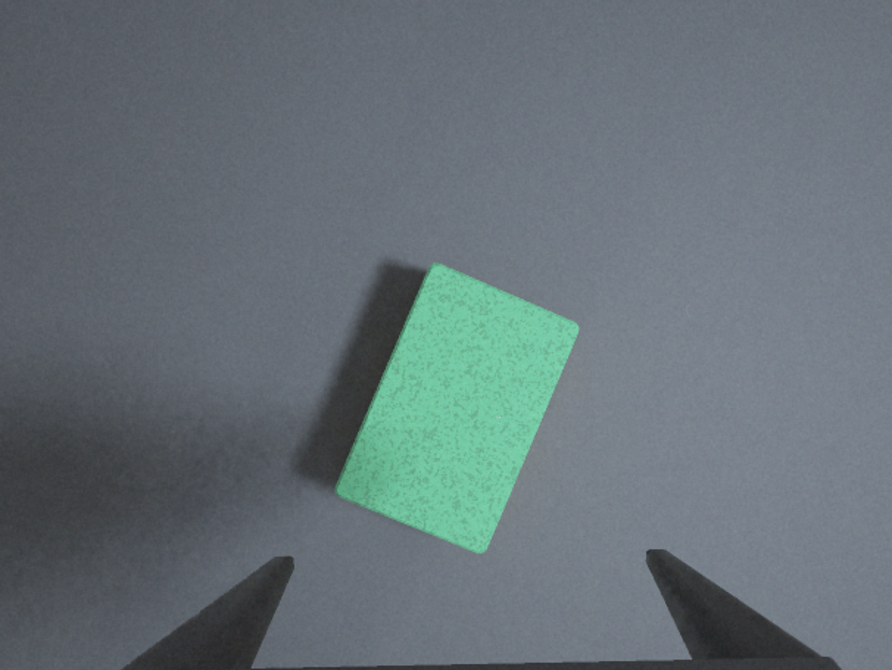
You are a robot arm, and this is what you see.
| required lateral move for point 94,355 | Left |
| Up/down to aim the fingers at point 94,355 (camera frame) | Up |
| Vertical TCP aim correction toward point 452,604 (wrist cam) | Down |
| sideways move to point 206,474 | Left: 4 inches |
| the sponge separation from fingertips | 4 inches |
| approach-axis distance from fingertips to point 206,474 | 5 inches |
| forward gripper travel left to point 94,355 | 5 inches |
